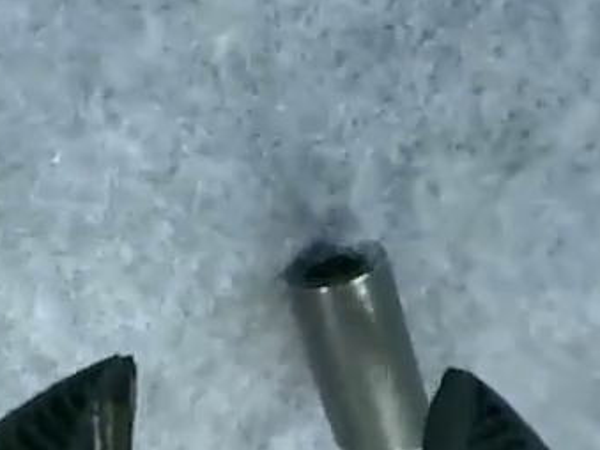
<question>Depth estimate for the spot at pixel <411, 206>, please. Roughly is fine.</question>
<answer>In camera coordinates, the spot at pixel <411, 206> has a depth of 6in.</answer>
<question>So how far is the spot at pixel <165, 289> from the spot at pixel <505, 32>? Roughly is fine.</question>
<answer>The distance from the spot at pixel <165, 289> to the spot at pixel <505, 32> is 3in.</answer>
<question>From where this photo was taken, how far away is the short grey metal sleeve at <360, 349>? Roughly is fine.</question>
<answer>Measured from the camera, the short grey metal sleeve at <360, 349> is 6in away.</answer>
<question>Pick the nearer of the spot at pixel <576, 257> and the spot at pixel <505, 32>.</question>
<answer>When the spot at pixel <576, 257> and the spot at pixel <505, 32> are compared by distance to the camera, the closer is the spot at pixel <505, 32>.</answer>
